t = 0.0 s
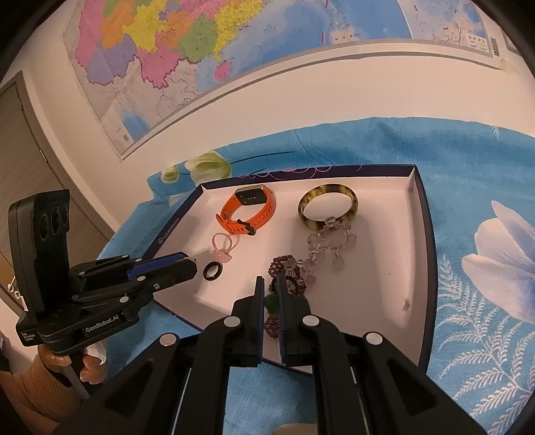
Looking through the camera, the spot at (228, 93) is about 27.4 cm away.
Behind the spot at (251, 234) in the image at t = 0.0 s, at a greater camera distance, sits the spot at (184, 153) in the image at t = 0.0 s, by 19.2 cm.
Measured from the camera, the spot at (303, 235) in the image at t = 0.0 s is 19.2 cm away.
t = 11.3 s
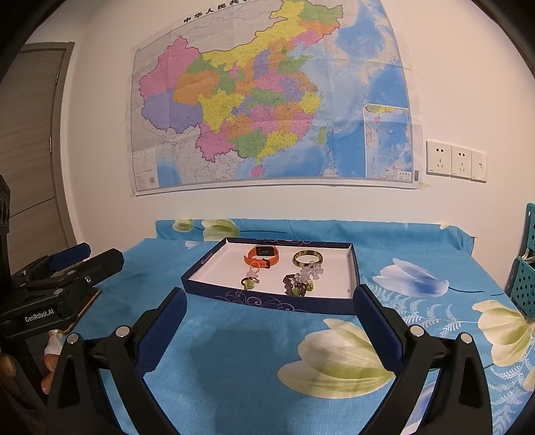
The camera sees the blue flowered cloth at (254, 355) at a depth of 21.8 cm.
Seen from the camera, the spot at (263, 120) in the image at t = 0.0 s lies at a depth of 29.5 cm.
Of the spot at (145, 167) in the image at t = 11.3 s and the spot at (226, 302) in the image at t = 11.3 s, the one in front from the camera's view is the spot at (226, 302) in the image at t = 11.3 s.
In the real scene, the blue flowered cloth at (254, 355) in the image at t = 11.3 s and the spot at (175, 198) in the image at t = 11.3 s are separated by 55.9 cm, point to point.
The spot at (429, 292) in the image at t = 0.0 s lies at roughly 9.1 cm from the camera.
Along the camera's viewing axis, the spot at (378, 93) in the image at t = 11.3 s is 36.7 cm out.
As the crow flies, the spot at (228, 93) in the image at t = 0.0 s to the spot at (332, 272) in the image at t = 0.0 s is 30.5 cm.
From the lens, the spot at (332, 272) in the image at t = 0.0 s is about 15.4 cm away.
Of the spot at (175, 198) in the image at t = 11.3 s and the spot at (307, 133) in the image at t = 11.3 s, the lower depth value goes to the spot at (307, 133) in the image at t = 11.3 s.
